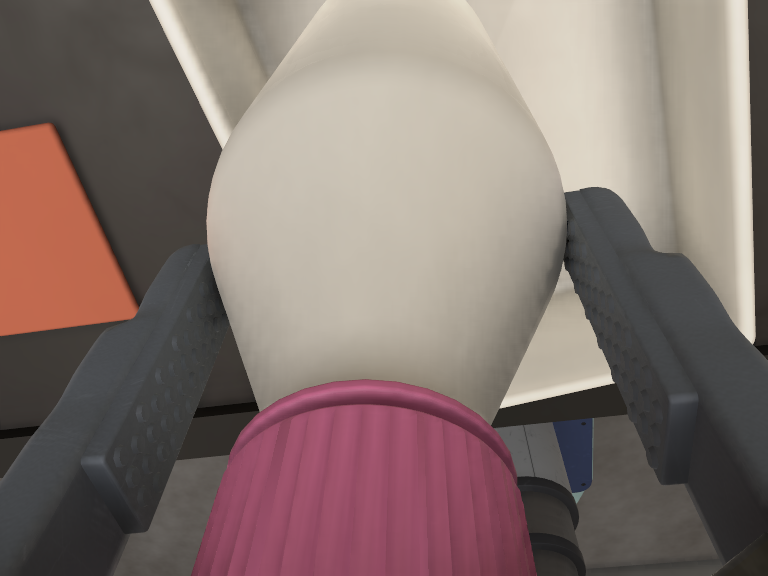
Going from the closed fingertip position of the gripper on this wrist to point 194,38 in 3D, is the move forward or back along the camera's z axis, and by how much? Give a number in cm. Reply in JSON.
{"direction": "forward", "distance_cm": 9.8}

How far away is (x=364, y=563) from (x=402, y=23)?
113mm

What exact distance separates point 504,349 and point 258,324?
3.4cm

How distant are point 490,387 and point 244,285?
39mm

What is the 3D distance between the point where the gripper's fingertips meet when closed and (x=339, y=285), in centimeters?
5.7

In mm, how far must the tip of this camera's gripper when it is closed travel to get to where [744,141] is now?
181

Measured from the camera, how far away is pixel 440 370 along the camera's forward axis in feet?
0.241

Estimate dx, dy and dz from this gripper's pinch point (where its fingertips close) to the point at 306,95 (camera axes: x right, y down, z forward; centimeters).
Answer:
(-1.4, -2.2, -3.2)

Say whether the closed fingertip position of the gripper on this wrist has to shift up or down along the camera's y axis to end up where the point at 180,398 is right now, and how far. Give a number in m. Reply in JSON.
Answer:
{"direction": "down", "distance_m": 0.029}

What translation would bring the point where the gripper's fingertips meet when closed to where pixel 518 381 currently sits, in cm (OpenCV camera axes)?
(6.9, 5.9, 18.9)

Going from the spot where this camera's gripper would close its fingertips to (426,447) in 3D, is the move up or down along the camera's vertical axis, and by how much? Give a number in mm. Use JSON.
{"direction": "down", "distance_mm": 25}

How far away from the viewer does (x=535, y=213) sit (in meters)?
0.101

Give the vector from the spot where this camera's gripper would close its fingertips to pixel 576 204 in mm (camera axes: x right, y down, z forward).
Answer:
(35, -6, -17)

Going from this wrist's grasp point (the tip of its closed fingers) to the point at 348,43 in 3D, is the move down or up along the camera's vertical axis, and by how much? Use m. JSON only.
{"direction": "up", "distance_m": 0.036}

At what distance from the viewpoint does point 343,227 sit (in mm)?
84

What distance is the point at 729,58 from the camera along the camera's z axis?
226 mm

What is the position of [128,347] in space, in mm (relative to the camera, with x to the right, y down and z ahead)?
(-41, 10, 101)

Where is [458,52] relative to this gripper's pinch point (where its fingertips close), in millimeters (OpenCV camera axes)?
(13, -35, -16)

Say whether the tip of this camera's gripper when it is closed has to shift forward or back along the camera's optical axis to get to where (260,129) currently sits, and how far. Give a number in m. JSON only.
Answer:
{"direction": "back", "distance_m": 0.030}

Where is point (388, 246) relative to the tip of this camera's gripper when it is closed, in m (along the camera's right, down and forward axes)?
(-0.001, 0.004, -0.053)
